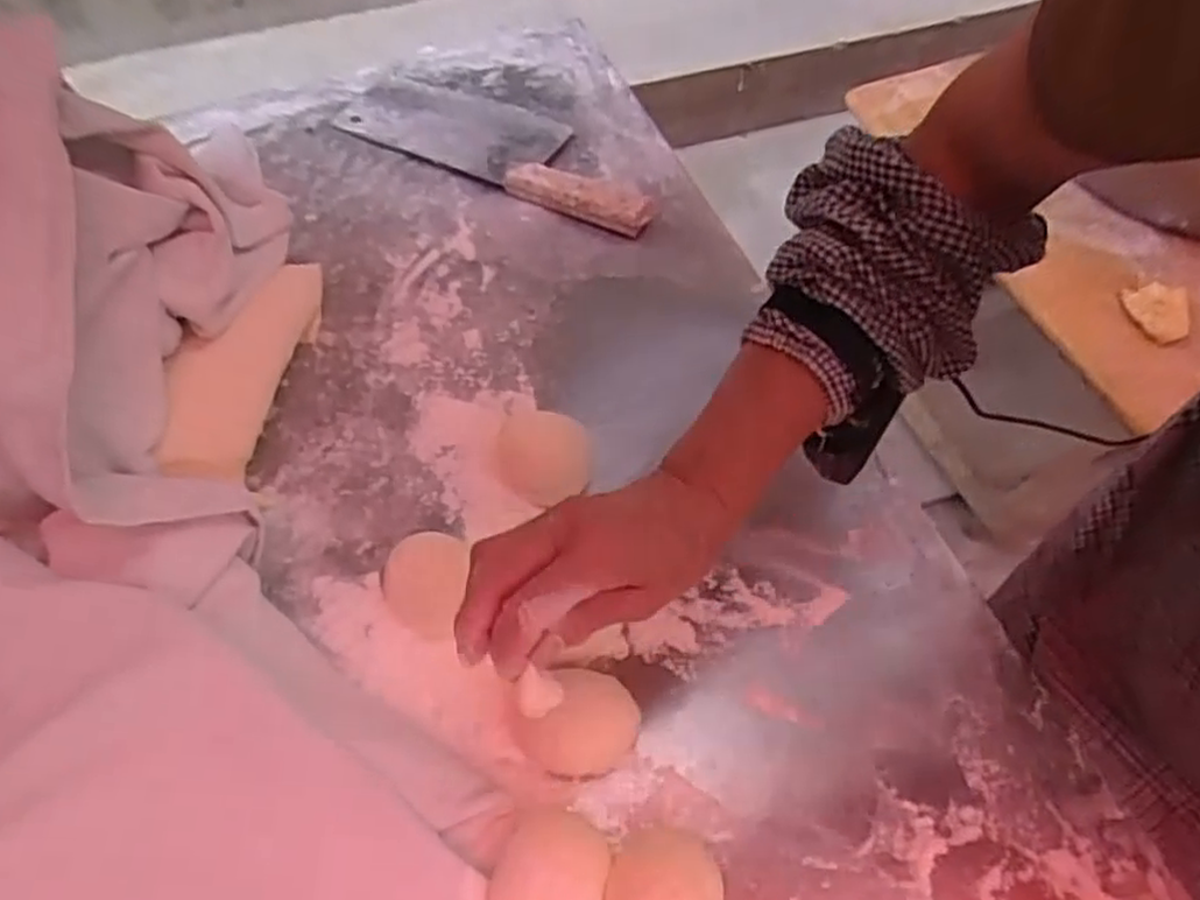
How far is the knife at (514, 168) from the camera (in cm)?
69.1
